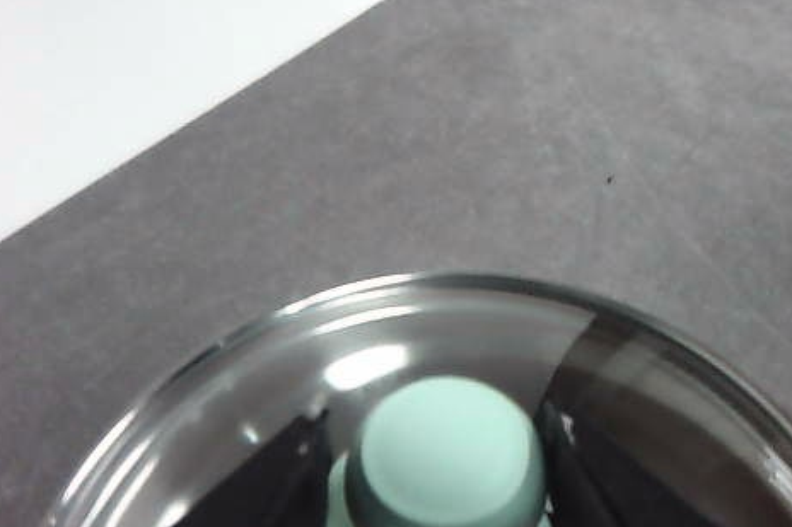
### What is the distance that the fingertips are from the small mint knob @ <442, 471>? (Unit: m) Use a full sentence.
The straight-line distance between the gripper tips and the small mint knob @ <442, 471> is 0.010 m.

